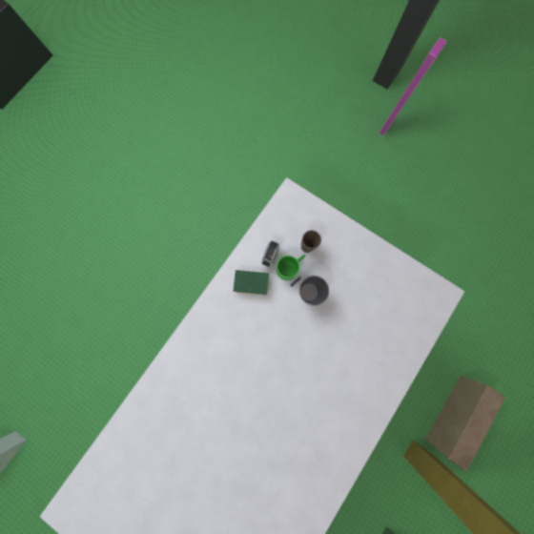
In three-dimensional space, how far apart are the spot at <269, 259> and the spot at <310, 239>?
0.172 m
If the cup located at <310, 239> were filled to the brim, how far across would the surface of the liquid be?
0.056 m
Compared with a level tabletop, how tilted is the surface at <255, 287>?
0°
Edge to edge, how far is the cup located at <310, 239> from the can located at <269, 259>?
0.069 m
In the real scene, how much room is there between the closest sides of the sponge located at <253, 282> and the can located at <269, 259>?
0.018 m
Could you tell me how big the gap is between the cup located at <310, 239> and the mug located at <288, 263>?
0.014 m
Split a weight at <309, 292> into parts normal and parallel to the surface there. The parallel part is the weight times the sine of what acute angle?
0°
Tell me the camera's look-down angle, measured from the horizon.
81°
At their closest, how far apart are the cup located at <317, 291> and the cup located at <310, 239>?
0.082 m
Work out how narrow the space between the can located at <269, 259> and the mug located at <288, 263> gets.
0.015 m
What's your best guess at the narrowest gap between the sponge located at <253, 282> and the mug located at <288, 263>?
0.027 m
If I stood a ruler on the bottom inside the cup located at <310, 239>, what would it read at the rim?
0.092 m
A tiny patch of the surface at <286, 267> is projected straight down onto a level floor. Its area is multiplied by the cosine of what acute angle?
1°
